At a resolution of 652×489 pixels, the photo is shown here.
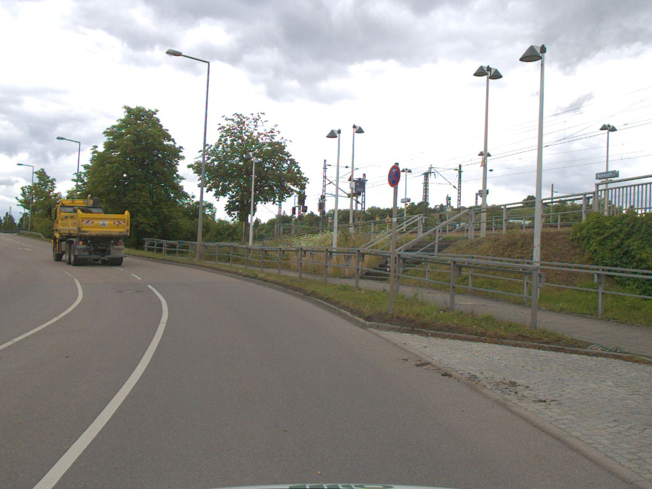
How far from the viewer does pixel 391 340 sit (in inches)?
417

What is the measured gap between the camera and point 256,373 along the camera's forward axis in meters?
7.94

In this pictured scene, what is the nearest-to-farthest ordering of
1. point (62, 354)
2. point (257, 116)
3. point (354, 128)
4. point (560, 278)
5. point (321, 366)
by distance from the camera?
point (321, 366)
point (62, 354)
point (560, 278)
point (354, 128)
point (257, 116)

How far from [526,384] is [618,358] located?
275 cm

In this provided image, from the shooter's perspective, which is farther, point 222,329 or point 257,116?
point 257,116

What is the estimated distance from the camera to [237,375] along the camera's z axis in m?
7.72

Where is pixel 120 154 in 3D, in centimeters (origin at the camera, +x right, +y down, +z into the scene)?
(-1635, -686, 5191)

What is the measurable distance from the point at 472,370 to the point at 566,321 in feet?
17.5

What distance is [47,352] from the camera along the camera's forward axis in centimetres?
920

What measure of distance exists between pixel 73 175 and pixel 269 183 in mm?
33978

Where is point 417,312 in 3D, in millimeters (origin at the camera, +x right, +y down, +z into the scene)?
(1661, 1177, 11964)

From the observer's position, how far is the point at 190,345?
32.6 ft

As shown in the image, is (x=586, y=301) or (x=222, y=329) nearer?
(x=222, y=329)

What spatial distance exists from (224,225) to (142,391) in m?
46.8

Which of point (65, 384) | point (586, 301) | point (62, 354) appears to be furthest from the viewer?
point (586, 301)

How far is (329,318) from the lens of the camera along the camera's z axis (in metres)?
13.4

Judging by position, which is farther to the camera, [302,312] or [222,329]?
[302,312]

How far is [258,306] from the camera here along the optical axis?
15618mm

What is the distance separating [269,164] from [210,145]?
13.2ft

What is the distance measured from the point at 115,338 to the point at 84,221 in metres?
22.6

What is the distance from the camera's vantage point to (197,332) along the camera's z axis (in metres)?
11.3

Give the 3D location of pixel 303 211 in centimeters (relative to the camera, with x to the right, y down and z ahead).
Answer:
(-209, -289, 6076)

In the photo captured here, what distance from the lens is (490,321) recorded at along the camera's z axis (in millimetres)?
11538
